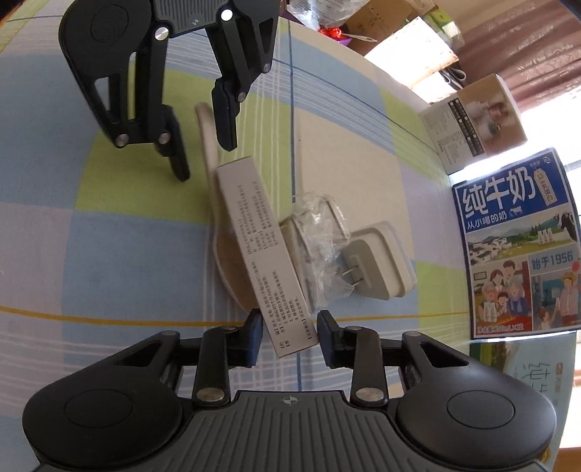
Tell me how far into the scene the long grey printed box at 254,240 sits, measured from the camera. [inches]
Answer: Approximately 6.0 in.
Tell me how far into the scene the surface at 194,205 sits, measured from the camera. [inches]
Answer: Approximately 7.2 in.
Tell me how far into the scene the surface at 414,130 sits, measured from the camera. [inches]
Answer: Approximately 15.7 in.
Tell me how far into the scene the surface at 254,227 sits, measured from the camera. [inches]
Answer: Approximately 6.1 in.
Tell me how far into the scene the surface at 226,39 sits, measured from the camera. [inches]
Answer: Approximately 4.4 in.
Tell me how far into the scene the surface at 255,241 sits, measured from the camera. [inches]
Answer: Approximately 6.0 in.
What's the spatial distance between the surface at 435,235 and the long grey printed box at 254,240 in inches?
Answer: 12.2 in
